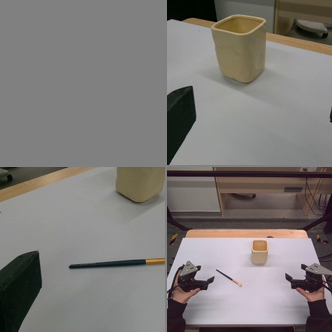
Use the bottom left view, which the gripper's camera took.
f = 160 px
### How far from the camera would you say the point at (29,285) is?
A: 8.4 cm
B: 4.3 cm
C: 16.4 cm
A: 8.4 cm

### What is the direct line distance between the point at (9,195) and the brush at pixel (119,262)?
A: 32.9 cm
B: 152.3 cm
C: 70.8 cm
A: 32.9 cm

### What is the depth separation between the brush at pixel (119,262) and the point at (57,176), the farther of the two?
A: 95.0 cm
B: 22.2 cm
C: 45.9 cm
B: 22.2 cm

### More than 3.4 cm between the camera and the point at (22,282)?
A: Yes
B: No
A: Yes

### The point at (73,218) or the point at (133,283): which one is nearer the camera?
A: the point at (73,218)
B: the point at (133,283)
B: the point at (133,283)

